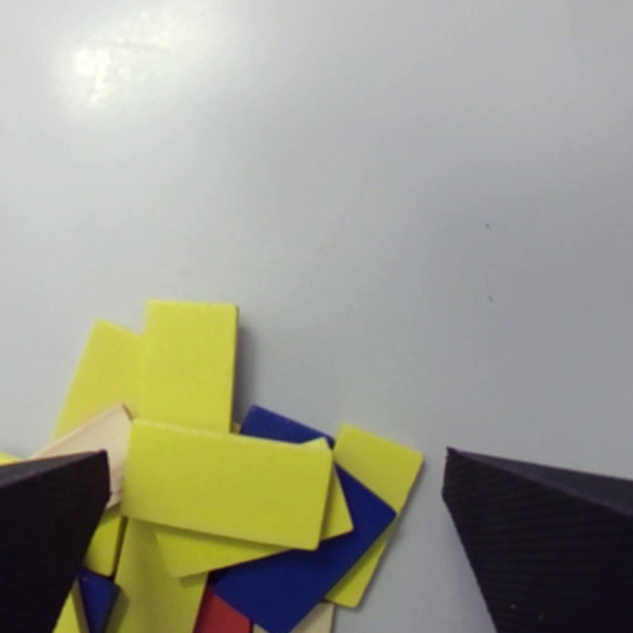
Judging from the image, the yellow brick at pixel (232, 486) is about 42 mm long.
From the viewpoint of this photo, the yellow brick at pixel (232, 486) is 115 mm away.
